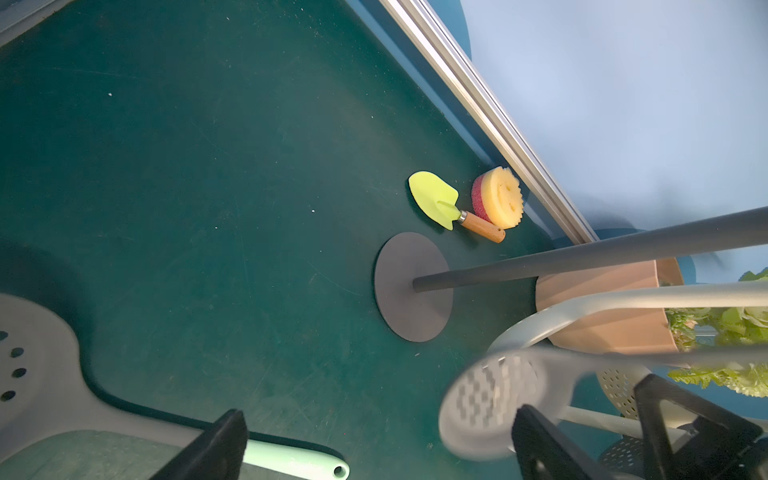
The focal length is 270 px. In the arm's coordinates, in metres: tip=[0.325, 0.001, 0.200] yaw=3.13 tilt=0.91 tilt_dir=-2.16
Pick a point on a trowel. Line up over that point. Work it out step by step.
Trowel: pixel (434, 201)
Going straight down, the gripper lands at: (260, 365)
Error right in the image ≈ 0.219 m
Error up in the image ≈ 0.205 m
Image right, in the arm's axes = (cos(yaw), sin(yaw)) = (cos(3.13), sin(3.13)) = (-1.000, 0.012)
Image up, in the arm's axes = (-sin(yaw), cos(yaw)) = (-0.012, -1.000)
Move = error right × image right + error up × image up = 0.219 × (-1.000, 0.012) + 0.205 × (-0.012, -1.000) = (-0.221, -0.202) m
Goal = tip + move = (0.325, 0.001) + (-0.221, -0.202) = (0.104, -0.201) m
Length of the move = √((-0.221)² + (-0.202)²) = 0.299 m
Lined up before the move (within 0.02 m)? 0.299 ≥ 0.02, so no
